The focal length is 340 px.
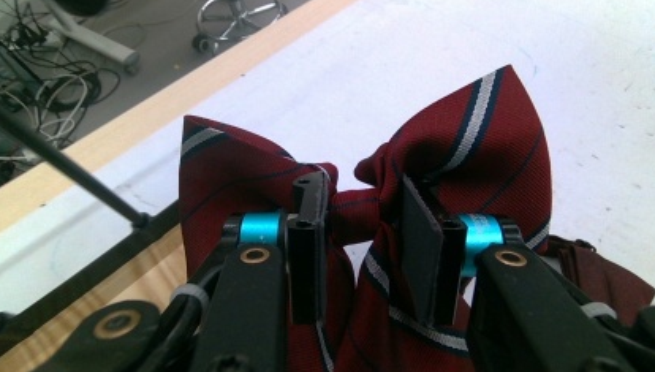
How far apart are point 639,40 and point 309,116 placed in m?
0.318

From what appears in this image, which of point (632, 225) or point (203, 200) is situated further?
point (632, 225)

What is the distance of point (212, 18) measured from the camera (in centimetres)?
134.6

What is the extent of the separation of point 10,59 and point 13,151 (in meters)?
0.331

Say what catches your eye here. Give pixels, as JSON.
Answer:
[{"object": "striped bow tie", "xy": [475, 138]}]

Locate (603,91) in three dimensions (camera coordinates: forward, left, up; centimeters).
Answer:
(28.9, -23.6, 8.1)

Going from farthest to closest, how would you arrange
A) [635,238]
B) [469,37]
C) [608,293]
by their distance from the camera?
1. [469,37]
2. [635,238]
3. [608,293]

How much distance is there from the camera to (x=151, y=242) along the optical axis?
236 millimetres

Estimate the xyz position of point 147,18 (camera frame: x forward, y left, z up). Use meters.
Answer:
(1.537, 0.809, 0.756)

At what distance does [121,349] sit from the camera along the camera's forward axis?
0.051m

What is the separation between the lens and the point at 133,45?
144.6 centimetres

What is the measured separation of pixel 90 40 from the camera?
138.4cm

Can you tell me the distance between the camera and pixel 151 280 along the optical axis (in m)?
0.224

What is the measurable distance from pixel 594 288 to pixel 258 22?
136.8 centimetres

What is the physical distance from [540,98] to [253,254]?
30.8 centimetres

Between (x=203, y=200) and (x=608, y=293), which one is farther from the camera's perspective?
(x=608, y=293)

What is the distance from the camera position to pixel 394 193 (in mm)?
96

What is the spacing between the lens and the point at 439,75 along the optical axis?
12.34 inches
